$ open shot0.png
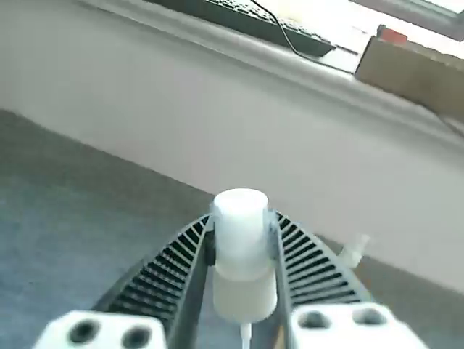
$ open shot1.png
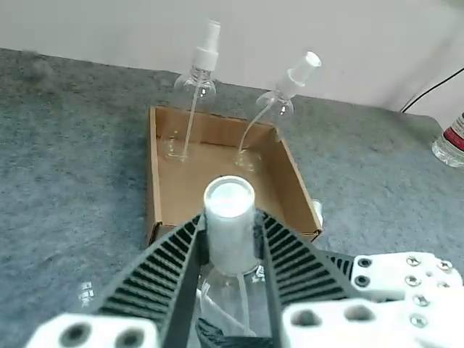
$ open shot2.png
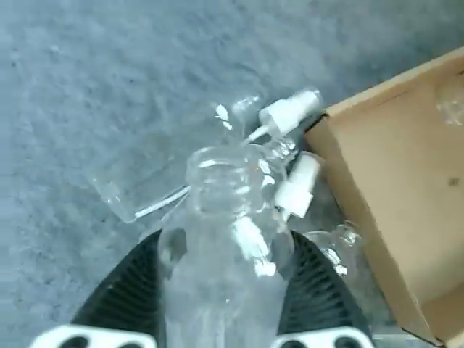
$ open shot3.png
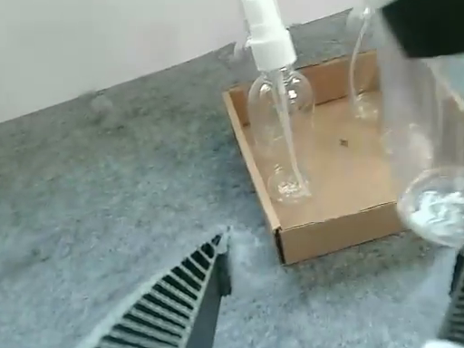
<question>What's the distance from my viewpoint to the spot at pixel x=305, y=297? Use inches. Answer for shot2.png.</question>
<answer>3.6 in.</answer>
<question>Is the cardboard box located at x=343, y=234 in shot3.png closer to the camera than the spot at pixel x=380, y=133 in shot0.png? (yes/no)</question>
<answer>Yes.</answer>
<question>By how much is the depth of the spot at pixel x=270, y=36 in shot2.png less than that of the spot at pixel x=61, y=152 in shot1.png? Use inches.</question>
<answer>5.5 in.</answer>
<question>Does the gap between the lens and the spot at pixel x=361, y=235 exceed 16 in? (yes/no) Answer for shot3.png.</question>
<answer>No.</answer>
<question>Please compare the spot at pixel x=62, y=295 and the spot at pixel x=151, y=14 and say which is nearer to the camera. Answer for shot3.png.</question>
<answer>The spot at pixel x=62, y=295.</answer>
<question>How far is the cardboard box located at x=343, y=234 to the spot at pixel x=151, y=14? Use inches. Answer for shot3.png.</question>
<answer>12.1 in.</answer>
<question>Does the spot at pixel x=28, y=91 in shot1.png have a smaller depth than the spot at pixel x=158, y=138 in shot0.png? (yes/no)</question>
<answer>Yes.</answer>
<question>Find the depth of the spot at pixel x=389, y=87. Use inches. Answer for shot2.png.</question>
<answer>8.1 in.</answer>
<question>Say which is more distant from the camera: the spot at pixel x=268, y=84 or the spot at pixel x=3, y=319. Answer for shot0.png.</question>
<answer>The spot at pixel x=268, y=84.</answer>
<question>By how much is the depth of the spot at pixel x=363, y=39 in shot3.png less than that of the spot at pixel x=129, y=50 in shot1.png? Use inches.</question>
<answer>9.4 in.</answer>
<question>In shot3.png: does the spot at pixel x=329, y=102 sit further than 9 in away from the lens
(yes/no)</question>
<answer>Yes.</answer>
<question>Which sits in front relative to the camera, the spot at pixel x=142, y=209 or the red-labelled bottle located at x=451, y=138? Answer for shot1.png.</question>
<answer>The spot at pixel x=142, y=209.</answer>
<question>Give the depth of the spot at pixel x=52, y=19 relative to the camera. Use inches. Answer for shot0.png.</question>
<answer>19.0 in.</answer>
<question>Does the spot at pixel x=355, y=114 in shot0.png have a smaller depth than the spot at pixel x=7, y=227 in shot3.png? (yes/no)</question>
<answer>No.</answer>
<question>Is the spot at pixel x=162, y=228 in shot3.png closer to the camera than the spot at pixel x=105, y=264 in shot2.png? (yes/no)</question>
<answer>No.</answer>
